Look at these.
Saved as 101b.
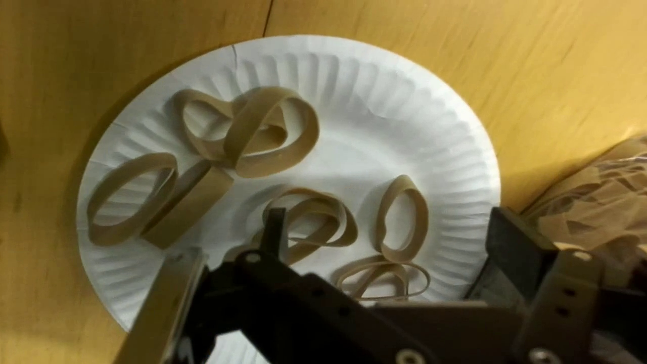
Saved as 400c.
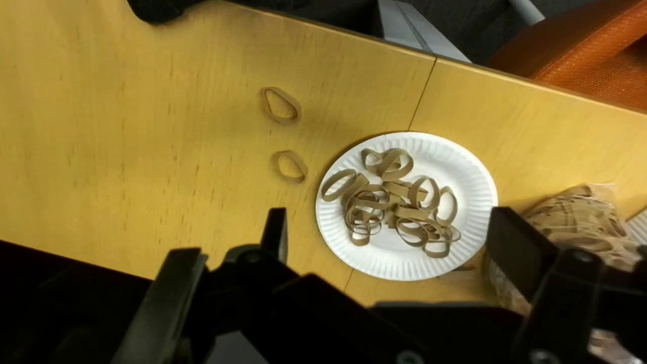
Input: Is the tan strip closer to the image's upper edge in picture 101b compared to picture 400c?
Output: no
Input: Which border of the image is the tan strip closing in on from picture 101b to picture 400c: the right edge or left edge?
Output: left edge
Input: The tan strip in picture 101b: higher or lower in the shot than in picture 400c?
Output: lower
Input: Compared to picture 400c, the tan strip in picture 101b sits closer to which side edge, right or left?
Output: right
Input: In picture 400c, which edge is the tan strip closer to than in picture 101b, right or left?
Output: left
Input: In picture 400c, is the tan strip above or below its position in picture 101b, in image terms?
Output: above
